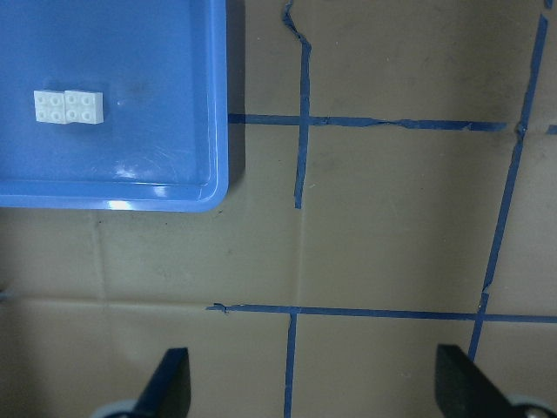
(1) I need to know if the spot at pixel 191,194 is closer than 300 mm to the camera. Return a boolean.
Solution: false
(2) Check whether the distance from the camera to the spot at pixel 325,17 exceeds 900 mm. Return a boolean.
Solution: false
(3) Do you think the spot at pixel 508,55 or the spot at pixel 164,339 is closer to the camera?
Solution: the spot at pixel 508,55
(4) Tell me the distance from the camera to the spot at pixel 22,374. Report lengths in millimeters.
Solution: about 563 mm
